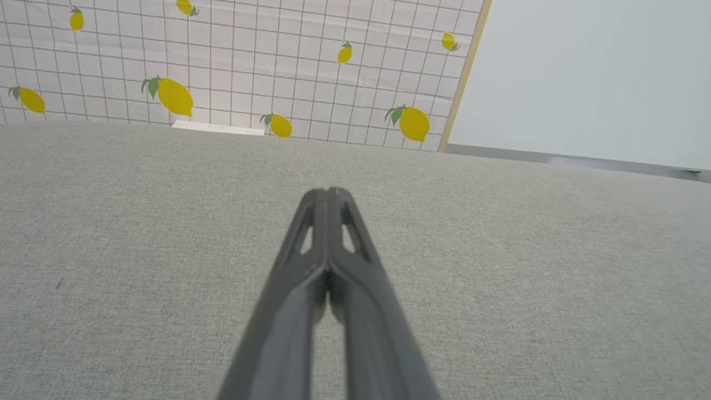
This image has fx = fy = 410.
Depth estimate for the spot at (667, 75), please. Give it in cm. Tell me briefly.
About 122.3cm from the camera.
Guess how far the spot at (462, 386) is from the lens. Give it in cm. Tell me briefly.
Approximately 24.7cm.
Any idea how far the spot at (462, 386) is from the spot at (247, 45)? Give it in cm. Tell me briefly.
82.2cm or so.
What's the camera depth reading for the spot at (193, 134)? Give it in cm. Tell me briefly.
It's 44.5cm away.
Tell me whether the spot at (700, 37) is closer to the camera than the spot at (205, 367). True or false?
false
